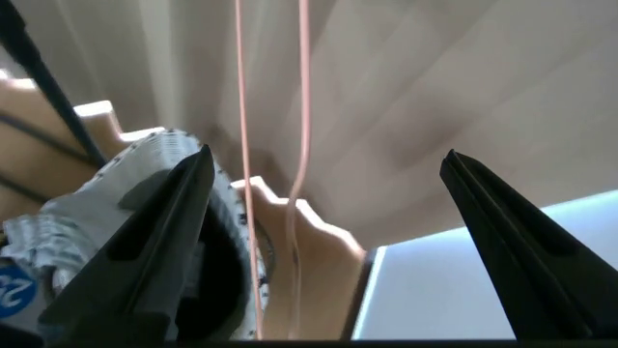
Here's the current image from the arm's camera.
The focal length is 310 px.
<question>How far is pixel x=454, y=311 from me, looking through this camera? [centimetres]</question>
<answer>Roughly 68.7 centimetres from the viewpoint.</answer>
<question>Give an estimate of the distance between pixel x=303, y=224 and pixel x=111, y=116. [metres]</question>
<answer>Around 0.720 metres, point to point.</answer>
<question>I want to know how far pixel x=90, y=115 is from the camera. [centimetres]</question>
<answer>98.1 centimetres or so.</answer>
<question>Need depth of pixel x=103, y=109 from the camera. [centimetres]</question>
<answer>I'd say 97.5 centimetres.</answer>
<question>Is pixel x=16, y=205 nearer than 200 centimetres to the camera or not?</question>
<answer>Yes.</answer>
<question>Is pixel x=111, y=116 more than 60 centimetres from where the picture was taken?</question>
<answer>Yes.</answer>
